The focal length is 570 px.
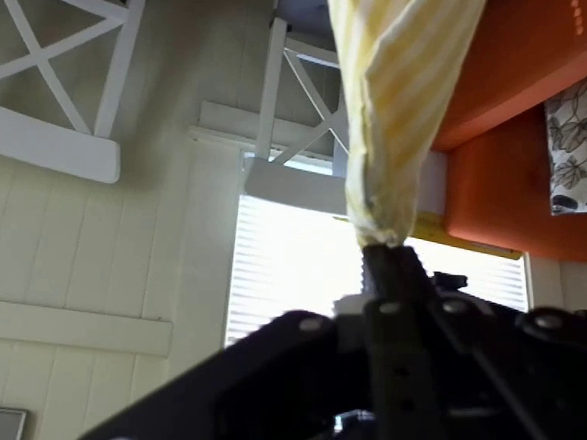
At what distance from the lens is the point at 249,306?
1.340m

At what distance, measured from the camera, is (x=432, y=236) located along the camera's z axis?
1.407 metres

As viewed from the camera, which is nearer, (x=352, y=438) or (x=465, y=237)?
(x=352, y=438)

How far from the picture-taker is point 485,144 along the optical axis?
135.2cm

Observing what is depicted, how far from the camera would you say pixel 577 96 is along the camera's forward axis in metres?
1.306

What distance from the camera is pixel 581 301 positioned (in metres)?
1.485

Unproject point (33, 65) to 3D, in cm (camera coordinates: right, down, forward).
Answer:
(-53.7, -32.0, 117.2)

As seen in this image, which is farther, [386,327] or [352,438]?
[386,327]

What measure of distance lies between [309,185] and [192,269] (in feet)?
1.133

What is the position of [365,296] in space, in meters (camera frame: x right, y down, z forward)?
(0.018, 0.019, 0.146)

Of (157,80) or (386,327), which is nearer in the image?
(386,327)

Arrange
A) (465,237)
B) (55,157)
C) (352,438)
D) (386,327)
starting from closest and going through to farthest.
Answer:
(352,438) < (386,327) < (55,157) < (465,237)

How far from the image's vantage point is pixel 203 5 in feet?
5.020

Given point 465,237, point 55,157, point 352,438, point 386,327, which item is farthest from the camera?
point 465,237

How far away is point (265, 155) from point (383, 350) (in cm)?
115.3

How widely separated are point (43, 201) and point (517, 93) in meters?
1.063

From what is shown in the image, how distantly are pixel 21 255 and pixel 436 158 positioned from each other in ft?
3.332

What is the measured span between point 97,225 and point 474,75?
37.15 inches

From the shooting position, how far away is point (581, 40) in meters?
1.057

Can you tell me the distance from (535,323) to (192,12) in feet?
5.065

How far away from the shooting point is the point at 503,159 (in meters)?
1.348

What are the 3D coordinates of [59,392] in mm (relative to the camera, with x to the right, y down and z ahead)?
(-519, 383, 1270)

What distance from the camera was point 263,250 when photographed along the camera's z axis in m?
1.381
